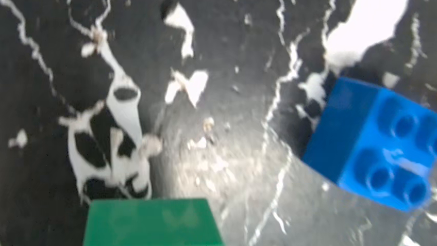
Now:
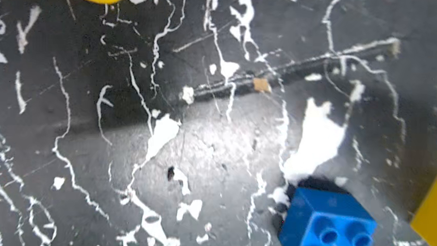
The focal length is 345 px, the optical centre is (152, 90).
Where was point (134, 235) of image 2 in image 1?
[90, 121]
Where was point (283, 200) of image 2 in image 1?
[318, 97]
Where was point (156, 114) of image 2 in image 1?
out of view
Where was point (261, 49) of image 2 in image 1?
out of view
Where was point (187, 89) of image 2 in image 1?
out of view
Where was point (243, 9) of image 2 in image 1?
out of view
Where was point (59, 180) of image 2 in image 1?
out of view
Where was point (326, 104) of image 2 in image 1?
out of view
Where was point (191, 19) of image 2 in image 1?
out of view
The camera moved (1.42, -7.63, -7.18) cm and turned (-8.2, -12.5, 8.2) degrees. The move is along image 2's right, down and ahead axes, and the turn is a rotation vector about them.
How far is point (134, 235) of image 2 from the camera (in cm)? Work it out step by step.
In image 1: (90, 121)
Lens distortion: small, but non-square pixels can throw off triangulation
Depth by eye: about 17.9 cm
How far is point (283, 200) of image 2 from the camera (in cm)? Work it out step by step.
In image 1: (318, 97)
Lens distortion: small, but non-square pixels can throw off triangulation
Depth by eye: about 17.5 cm
